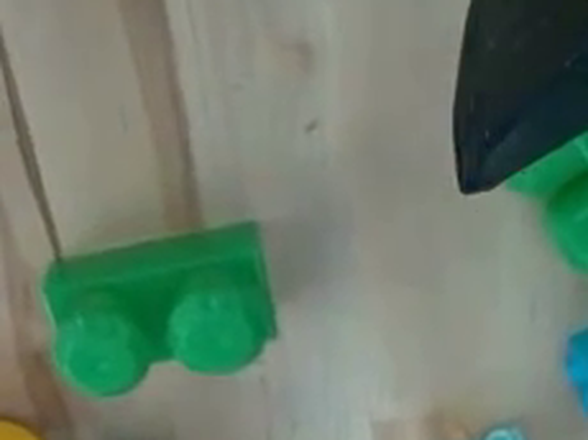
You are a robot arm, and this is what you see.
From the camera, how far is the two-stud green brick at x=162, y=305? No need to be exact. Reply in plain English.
Roughly 23 cm.
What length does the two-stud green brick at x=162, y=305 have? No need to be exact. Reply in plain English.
close to 6 cm
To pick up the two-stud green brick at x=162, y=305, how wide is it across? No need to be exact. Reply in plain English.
Around 4 cm across.
